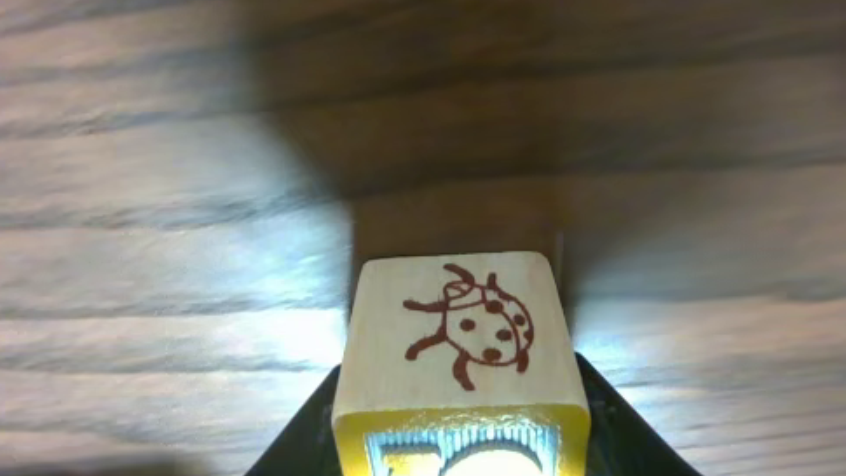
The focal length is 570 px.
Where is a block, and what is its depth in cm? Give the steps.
Position in the image: (461, 421)
Endpoints: (339, 384), (581, 384)
Size in pixels = 581 − 339 = 242 px
Actual size ≈ 3.1 cm
Distance = focal length × actual size / size in pixels = 570 × 3.1 / 242 = 7.3 cm
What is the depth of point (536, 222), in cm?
8.7
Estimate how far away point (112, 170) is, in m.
0.08
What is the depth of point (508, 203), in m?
0.09
